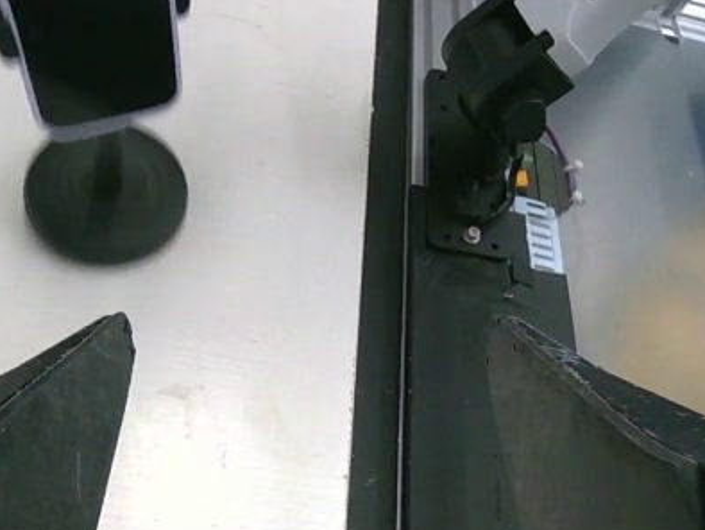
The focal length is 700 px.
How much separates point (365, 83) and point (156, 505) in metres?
0.40

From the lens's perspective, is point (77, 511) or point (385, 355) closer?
point (77, 511)

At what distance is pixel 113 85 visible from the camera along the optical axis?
328 mm

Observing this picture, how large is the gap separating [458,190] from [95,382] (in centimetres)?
47.8

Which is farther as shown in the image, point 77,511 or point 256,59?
point 256,59

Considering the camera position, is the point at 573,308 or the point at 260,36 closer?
the point at 573,308

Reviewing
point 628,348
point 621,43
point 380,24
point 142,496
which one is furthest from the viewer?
point 621,43

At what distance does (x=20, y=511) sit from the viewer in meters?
0.09

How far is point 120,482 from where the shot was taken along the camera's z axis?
0.41 meters

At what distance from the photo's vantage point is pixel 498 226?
575mm

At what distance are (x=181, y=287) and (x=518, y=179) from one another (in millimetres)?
300

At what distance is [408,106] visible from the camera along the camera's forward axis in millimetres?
635

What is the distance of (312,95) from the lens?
610mm

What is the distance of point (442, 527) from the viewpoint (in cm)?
44.3

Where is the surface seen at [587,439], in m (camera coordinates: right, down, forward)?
(0.032, 0.024, 0.098)

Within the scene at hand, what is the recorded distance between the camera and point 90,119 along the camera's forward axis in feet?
1.10

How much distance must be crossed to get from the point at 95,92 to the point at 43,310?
184 mm

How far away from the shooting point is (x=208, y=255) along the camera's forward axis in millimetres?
502

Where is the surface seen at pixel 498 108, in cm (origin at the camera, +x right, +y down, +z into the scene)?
(10.3, -11.1, 50.0)

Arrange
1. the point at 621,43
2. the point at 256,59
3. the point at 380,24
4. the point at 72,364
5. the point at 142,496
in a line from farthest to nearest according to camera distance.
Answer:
the point at 621,43 > the point at 380,24 > the point at 256,59 > the point at 142,496 > the point at 72,364

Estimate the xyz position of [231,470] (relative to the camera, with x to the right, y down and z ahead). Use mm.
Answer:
(-74, 126, 430)

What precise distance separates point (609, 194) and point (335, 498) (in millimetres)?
376

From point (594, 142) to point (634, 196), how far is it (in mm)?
64
